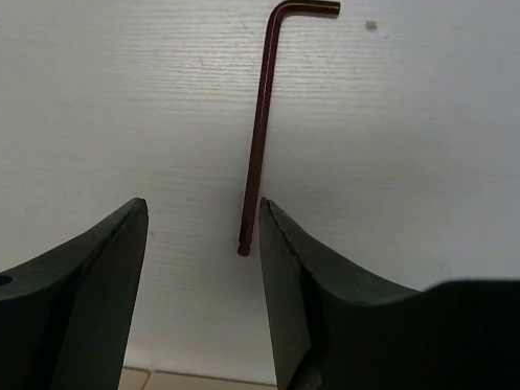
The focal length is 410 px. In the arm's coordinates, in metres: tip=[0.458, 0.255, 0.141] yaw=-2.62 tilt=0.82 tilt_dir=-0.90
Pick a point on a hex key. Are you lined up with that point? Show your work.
Hex key: at (293, 6)
Where the gripper would land if lowered vertically: (238, 176)
Error right in the image: about 0.032 m
Error up in the image: about 0.102 m
Image right, in the arm's axes = (cos(yaw), sin(yaw)) = (cos(-2.62), sin(-2.62)) = (-0.867, -0.498)
Image up, in the arm's axes = (-sin(yaw), cos(yaw)) = (0.498, -0.867)
Move = error right * image right + error up * image up = 0.032 * (-0.867, -0.498) + 0.102 * (0.498, -0.867) = (0.023, -0.104) m
New position = tip + move = (0.458, 0.255) + (0.023, -0.104) = (0.481, 0.151) m
Length of the move = sqrt(0.023^2 + (-0.104)^2) = 0.107 m
Lined up (within 0.02 m)? 0.107 >= 0.02, so no
